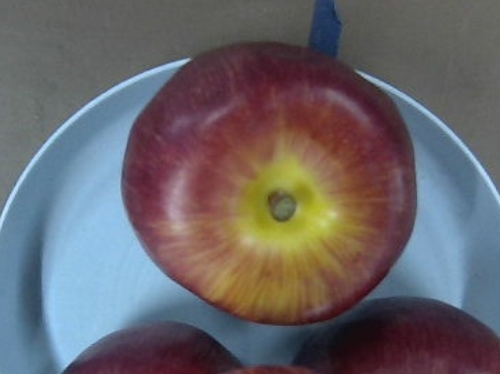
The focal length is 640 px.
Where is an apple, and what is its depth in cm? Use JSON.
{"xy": [268, 162], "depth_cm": 15.0}
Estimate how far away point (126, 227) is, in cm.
22.2
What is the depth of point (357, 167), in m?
0.15
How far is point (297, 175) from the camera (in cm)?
15.2
